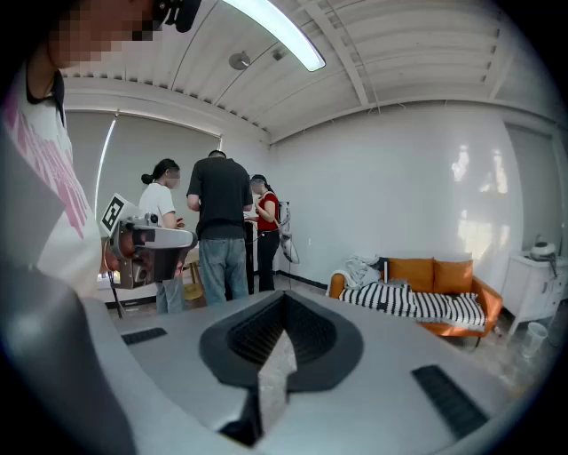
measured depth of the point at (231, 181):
879 mm
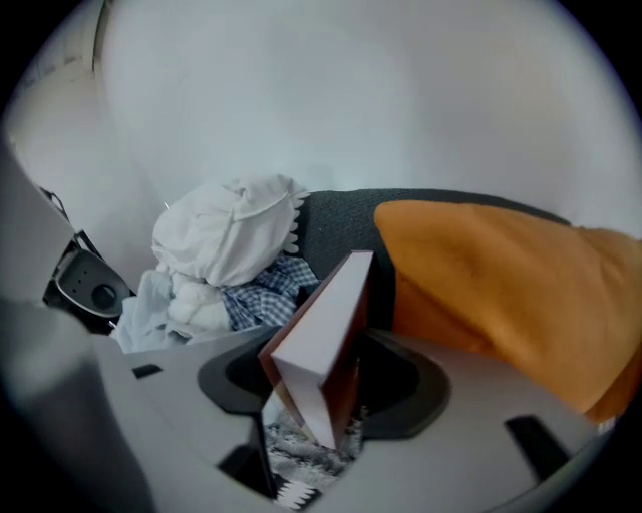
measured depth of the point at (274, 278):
203 mm
